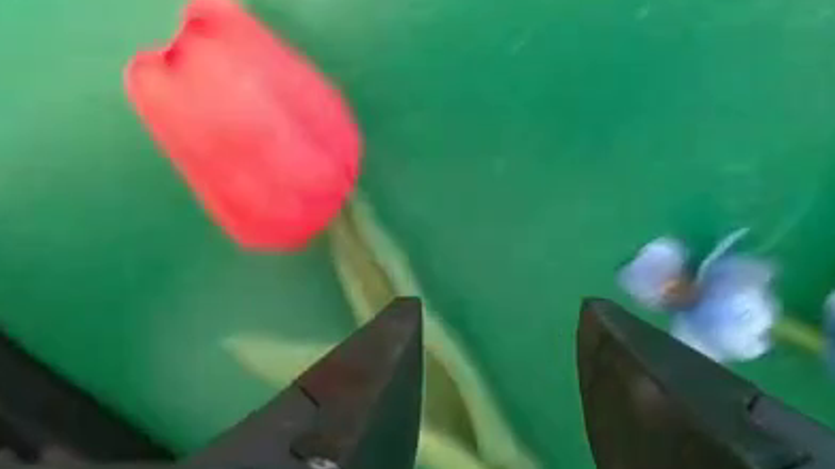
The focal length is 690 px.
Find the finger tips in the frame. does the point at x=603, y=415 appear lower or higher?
lower
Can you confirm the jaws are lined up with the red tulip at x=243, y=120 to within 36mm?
nope
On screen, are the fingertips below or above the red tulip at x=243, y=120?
below
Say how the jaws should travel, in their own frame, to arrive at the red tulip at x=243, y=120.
left by 44mm / up by 25mm / forward by 36mm
